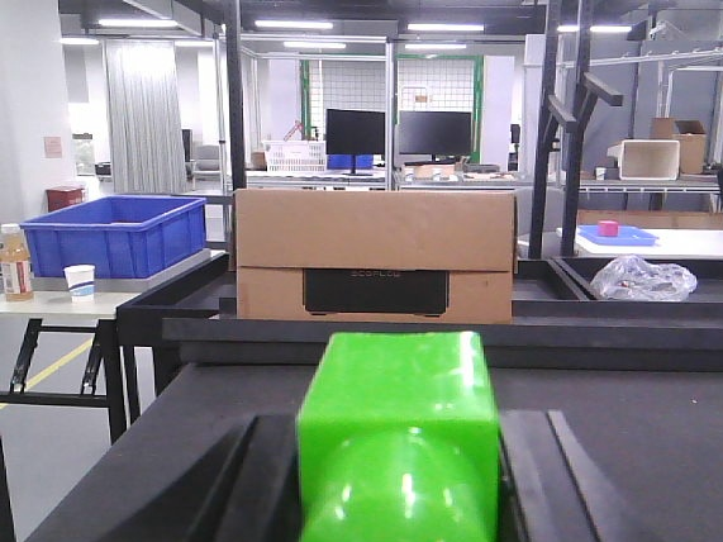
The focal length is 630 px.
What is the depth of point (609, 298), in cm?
168.1
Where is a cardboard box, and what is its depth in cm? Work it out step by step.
Pixel: (374, 252)
Edge pixels: (237, 254), (516, 257)
Size in the image = sqrt((516 - 237)^2 + (257 - 254)^2) = 279 px
Physical size ≈ 44.1 cm
Depth = focal length * physical size / size in the image = 630 * 44.1 / 279 = 99.6 cm
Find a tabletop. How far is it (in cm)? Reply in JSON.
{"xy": [106, 303], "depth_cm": 145.9}
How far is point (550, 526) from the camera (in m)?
0.08
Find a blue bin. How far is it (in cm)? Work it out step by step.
Pixel: (114, 234)
Edge pixels: (27, 236), (204, 236)
Size in the image = 204 - 27 = 177 px
Physical size ≈ 46.5 cm
Depth = focal length * physical size / size in the image = 630 * 46.5 / 177 = 165.5 cm
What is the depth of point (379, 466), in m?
0.08
